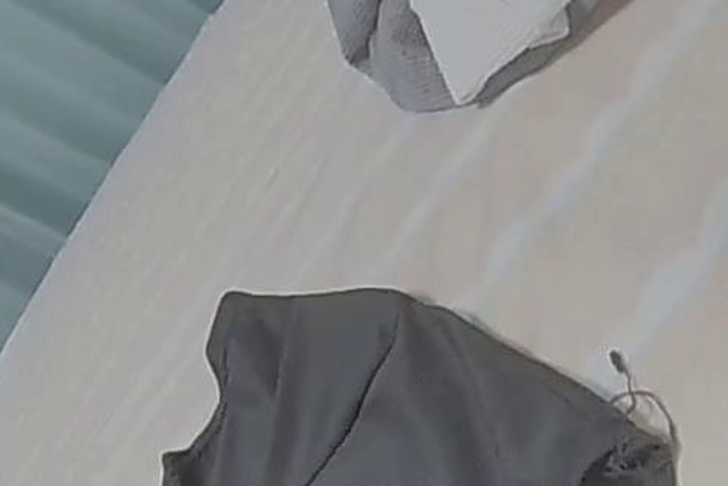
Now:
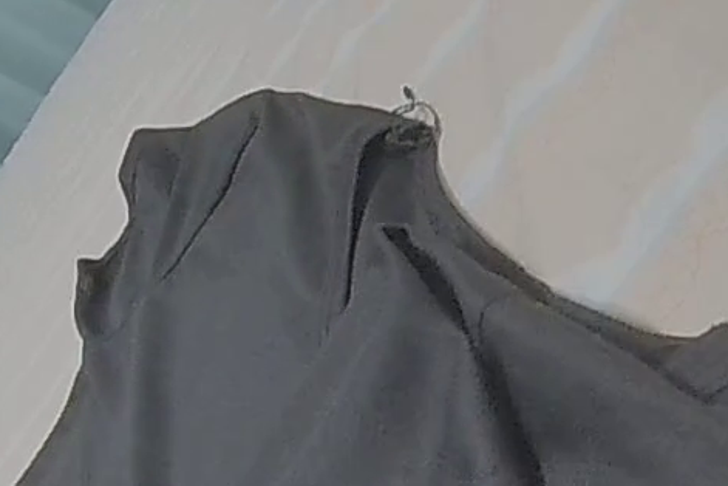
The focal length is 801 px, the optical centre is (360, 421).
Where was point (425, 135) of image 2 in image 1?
[658, 454]
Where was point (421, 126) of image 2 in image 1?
[651, 437]
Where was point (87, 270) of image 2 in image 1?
[173, 467]
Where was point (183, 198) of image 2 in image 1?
[292, 408]
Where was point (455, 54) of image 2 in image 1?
[683, 314]
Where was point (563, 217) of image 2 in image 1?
out of view
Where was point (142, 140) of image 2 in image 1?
[234, 306]
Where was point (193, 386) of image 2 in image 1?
out of view
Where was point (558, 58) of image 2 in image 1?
out of view
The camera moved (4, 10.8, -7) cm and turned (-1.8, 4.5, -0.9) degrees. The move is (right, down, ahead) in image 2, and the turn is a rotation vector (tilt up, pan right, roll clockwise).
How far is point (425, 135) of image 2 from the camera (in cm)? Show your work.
In image 1: (658, 454)
Lens distortion: too large to triangulate
Depth by eye: about 28.5 cm
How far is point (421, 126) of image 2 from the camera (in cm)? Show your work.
In image 1: (651, 437)
Lens distortion: too large to triangulate
Depth by eye: about 28.6 cm
